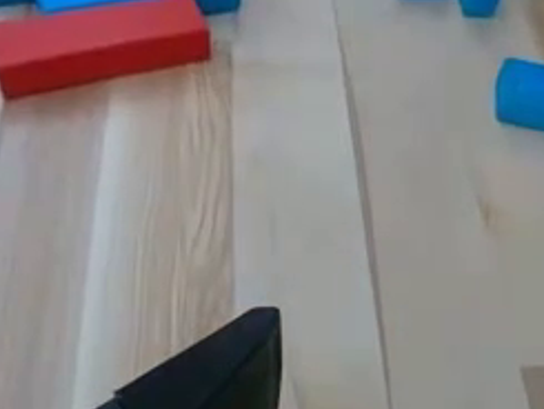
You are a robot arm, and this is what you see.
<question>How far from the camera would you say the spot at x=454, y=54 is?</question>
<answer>30 cm.</answer>
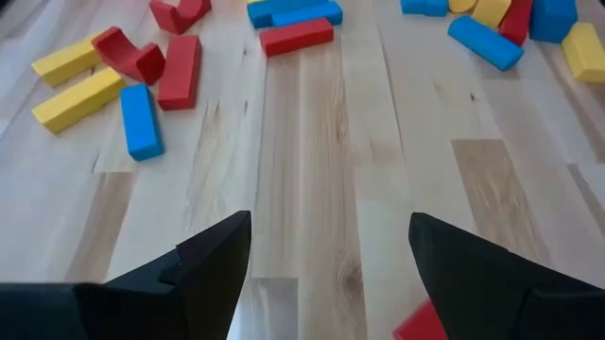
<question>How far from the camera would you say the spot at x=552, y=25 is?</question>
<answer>32 cm.</answer>
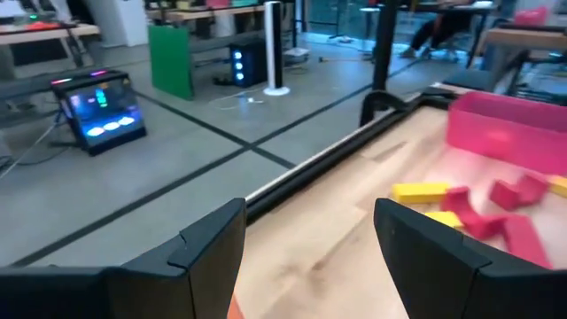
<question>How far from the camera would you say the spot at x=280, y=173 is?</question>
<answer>194 cm.</answer>
